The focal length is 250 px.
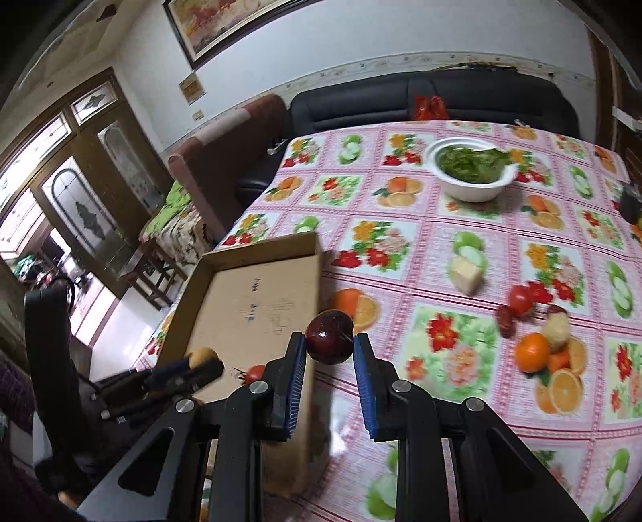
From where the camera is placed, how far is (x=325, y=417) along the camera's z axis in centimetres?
20.3

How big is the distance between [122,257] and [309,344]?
129.33 inches

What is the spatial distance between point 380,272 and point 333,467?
219 millimetres

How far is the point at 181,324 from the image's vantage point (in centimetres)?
30.2

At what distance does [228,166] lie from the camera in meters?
1.280

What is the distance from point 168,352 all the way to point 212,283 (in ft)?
0.450

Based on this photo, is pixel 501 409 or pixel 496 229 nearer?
pixel 501 409

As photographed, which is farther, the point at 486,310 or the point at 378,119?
the point at 378,119

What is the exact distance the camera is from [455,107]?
94.5 centimetres

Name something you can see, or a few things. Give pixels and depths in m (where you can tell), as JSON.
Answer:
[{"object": "flowered tablecloth", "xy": [450, 353], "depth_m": 0.205}, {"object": "tomato", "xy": [521, 299], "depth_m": 0.184}, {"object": "dark red plum", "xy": [329, 338], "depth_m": 0.125}, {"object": "dark cup", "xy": [632, 205]}, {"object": "pale cube", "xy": [466, 277], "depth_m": 0.221}, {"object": "red date", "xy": [506, 322], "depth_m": 0.185}]

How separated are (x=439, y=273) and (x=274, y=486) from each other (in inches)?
11.20

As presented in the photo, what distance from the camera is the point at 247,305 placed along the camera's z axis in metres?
0.316

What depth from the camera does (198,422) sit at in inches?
2.39

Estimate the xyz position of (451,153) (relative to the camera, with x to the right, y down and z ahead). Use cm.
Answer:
(19.7, -19.5, 32.3)

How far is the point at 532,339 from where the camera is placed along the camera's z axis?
0.153 metres

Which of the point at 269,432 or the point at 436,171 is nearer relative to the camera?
the point at 269,432

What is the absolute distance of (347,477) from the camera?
0.520 feet

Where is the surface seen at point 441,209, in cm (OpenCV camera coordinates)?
(16.8, -9.9, 32.7)
